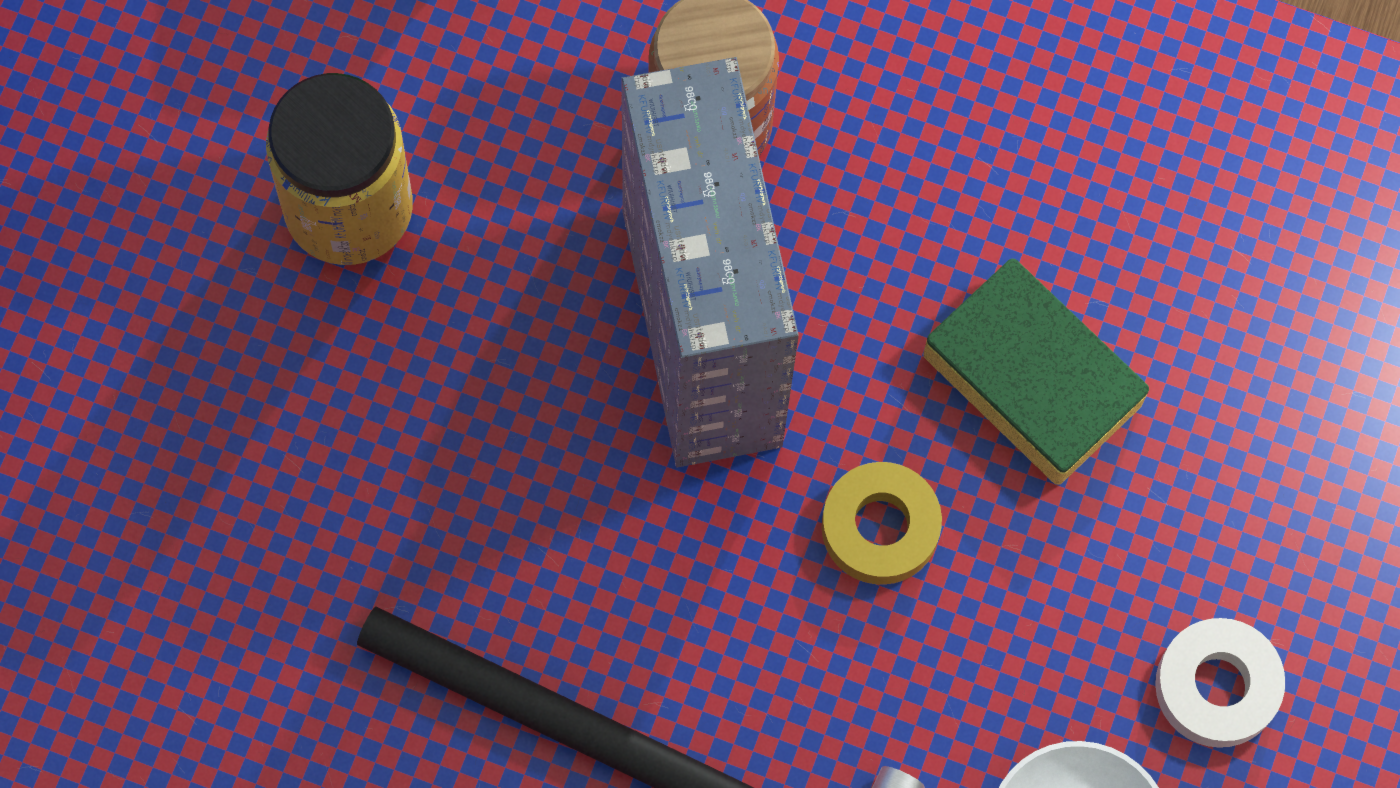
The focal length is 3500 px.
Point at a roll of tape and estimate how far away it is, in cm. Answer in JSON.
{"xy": [897, 493], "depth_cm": 203.5}
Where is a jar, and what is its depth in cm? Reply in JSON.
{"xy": [339, 169], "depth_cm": 197.3}
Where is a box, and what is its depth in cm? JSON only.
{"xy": [707, 261], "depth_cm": 186.8}
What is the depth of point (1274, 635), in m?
2.03
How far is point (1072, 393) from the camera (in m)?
2.04
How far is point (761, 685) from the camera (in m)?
2.02
